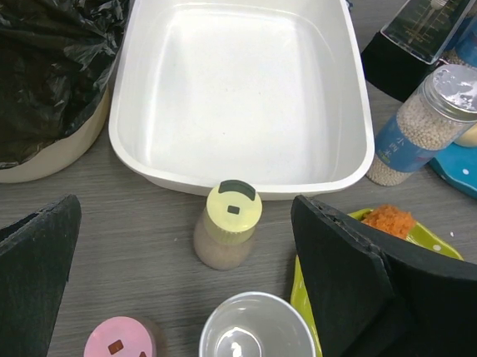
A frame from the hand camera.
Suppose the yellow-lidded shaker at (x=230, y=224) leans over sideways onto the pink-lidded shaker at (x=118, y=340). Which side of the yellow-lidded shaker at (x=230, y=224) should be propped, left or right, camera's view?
Left.
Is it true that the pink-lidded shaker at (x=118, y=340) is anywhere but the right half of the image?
Yes.
